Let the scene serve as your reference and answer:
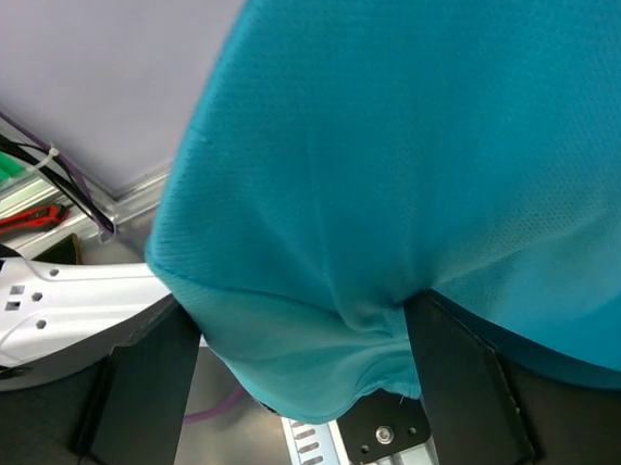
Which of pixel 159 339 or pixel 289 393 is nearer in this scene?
pixel 159 339

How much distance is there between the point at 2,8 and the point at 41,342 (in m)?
0.32

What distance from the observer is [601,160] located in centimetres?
10.0

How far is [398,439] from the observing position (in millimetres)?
332

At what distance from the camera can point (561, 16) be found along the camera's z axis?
74 mm

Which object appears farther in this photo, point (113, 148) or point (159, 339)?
point (113, 148)

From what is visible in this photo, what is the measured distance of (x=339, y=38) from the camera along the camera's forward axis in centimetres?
7.3

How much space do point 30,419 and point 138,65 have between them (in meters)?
0.47

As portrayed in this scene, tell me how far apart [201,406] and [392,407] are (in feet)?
0.59

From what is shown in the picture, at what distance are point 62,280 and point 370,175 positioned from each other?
0.24 m

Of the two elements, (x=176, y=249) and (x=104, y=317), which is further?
(x=104, y=317)

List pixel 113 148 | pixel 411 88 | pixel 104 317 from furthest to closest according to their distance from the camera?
pixel 113 148 > pixel 104 317 > pixel 411 88

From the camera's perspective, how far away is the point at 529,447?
0.07 m

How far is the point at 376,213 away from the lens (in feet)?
0.34

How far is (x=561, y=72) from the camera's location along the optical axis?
0.271 feet

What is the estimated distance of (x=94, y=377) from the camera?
2.96 inches

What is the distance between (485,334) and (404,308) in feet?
0.14

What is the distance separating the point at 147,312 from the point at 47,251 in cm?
52.9

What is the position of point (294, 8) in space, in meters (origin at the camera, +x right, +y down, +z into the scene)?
(-0.003, -0.036, 0.068)

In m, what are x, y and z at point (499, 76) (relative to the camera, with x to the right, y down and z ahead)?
(0.037, -0.031, 0.084)

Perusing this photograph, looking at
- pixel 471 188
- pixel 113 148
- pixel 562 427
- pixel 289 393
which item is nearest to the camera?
pixel 562 427

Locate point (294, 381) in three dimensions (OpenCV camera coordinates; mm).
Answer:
(-6, 58, 163)

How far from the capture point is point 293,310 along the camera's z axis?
12.6cm
